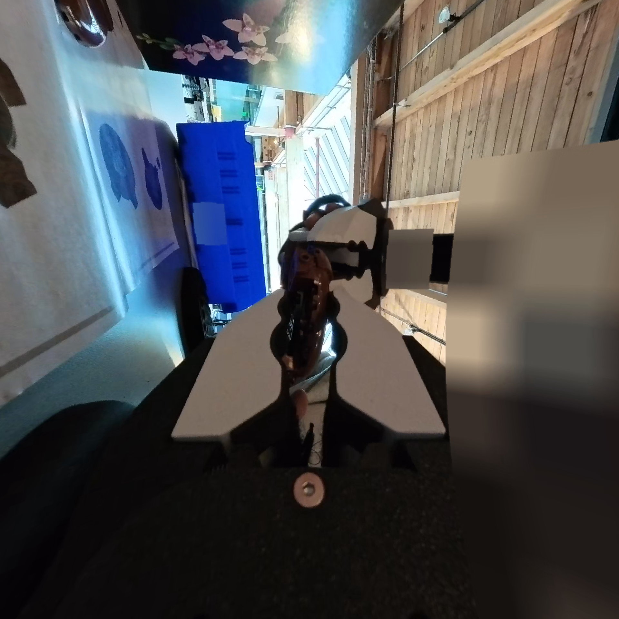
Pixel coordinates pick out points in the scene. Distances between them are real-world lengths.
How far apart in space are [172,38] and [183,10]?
0.118ft

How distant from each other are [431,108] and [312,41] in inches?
161.78

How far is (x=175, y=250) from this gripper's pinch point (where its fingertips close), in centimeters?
22.6

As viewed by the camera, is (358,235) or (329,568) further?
(358,235)

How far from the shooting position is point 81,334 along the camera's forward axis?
0.266 feet

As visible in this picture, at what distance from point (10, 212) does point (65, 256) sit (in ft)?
0.061

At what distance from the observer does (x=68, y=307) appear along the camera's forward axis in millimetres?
77

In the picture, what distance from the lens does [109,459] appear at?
2.32 inches

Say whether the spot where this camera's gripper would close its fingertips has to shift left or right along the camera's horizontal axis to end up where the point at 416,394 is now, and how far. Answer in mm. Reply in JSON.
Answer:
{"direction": "right", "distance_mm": 30}

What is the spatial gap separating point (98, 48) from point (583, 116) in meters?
3.113

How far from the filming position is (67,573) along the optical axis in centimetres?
4.3

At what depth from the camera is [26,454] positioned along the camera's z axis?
0.062m

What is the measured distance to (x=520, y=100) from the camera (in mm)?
2342

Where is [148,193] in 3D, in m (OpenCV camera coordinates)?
(-0.127, -0.092, 0.205)

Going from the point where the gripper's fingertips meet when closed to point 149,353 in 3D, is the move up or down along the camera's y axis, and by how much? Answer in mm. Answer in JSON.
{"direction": "down", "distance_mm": 37}

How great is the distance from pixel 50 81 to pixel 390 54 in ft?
17.292

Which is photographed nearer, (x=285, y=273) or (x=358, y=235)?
(x=285, y=273)

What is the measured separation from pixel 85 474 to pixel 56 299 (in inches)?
1.89

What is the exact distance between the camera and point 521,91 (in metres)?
2.329

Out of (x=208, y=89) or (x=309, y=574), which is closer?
(x=309, y=574)

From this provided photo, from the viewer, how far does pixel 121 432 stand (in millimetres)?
65

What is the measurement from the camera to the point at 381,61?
3744 millimetres

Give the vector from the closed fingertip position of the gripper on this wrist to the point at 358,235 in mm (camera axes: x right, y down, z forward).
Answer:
(33, -42, 33)

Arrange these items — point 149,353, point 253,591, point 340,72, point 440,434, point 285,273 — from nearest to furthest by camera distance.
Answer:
point 253,591
point 440,434
point 285,273
point 149,353
point 340,72

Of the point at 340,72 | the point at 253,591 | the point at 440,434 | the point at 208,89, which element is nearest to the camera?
the point at 253,591

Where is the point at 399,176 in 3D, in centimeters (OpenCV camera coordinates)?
(133.8, -197.7, 387.0)

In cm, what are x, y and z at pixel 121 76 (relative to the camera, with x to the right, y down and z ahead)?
(-12.4, -15.4, 17.2)
